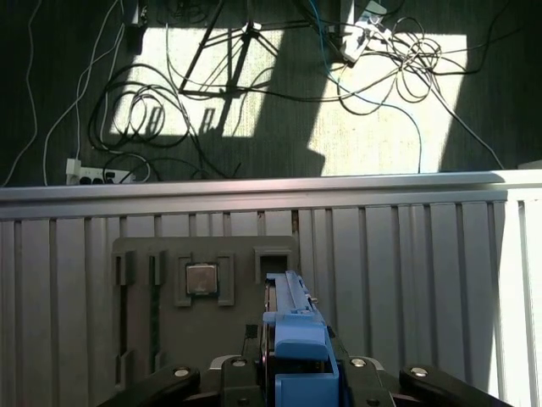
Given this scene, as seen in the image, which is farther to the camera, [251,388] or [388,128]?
[388,128]

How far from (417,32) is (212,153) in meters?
0.927

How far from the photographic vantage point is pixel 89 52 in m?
1.244

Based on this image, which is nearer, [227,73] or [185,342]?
[185,342]

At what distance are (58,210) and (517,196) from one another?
55.0 centimetres

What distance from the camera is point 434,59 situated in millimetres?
1297

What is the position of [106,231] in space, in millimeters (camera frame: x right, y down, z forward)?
(-191, 28, 386)

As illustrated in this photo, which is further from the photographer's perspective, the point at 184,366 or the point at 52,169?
the point at 52,169

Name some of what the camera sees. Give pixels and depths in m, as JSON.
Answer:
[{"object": "grey fixture plate", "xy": [152, 331], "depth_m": 0.364}, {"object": "disk", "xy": [296, 315], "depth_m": 0.131}, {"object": "small square chip", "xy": [201, 277], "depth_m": 0.366}, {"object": "ribbed metal table", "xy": [407, 254], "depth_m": 0.400}]

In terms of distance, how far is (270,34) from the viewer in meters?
1.267

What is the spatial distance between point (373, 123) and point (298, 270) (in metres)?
1.040

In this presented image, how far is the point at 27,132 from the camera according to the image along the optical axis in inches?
48.33

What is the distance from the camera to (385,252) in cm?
39.9

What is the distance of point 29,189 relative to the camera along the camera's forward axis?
1.253ft

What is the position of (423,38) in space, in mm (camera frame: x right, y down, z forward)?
(598, -663, 1297)

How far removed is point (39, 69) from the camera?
123.9 cm

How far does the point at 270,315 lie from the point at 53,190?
356 millimetres

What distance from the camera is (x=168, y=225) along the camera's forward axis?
0.387 m
